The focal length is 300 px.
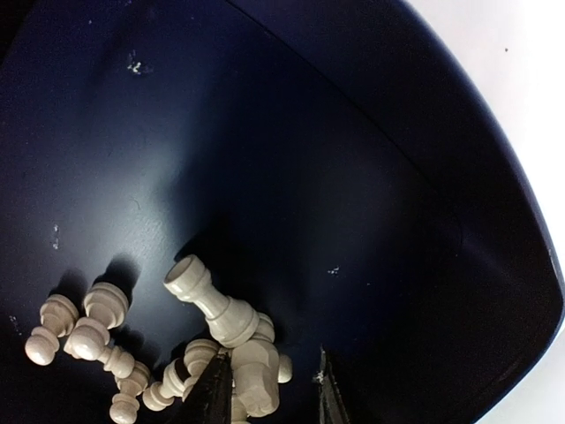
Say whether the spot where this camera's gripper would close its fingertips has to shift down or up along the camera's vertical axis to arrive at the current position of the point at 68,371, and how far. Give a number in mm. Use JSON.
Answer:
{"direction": "down", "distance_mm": 23}

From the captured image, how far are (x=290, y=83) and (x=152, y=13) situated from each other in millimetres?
46

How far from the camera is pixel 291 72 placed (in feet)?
0.26

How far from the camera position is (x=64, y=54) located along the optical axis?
0.221ft

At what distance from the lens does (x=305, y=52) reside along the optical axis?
0.08m

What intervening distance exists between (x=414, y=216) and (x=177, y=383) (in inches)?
4.25

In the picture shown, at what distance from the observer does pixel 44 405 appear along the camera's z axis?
93 mm

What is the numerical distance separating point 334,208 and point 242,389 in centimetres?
6.3

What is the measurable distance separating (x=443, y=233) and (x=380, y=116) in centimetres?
5.4

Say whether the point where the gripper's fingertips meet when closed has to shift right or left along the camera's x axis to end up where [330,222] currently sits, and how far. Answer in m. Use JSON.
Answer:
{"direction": "right", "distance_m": 0.018}

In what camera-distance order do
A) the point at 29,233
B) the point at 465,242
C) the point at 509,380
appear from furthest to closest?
1. the point at 465,242
2. the point at 29,233
3. the point at 509,380

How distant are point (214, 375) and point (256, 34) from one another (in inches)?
3.83

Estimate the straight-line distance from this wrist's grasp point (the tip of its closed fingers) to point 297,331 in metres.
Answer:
0.02

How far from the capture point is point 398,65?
84mm

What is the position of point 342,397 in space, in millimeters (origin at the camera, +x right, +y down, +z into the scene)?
(17, 47, 66)

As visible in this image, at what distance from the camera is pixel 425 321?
0.10 meters

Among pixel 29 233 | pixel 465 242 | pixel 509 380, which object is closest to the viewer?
pixel 509 380

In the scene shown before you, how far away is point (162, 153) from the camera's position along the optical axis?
3.26 inches

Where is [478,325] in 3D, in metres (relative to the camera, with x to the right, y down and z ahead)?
(0.069, 0.039, 0.084)

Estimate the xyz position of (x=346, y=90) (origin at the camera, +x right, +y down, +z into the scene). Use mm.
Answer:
(21, -37, 85)

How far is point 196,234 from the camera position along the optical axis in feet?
0.31

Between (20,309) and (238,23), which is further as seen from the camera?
(20,309)

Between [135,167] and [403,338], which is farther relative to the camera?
[403,338]

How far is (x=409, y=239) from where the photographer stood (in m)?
0.10

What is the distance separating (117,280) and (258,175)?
6.2cm

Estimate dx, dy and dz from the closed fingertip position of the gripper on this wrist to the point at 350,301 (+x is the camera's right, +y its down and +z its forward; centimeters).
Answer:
(2.9, -1.8, 1.7)

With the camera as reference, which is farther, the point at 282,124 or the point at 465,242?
the point at 465,242
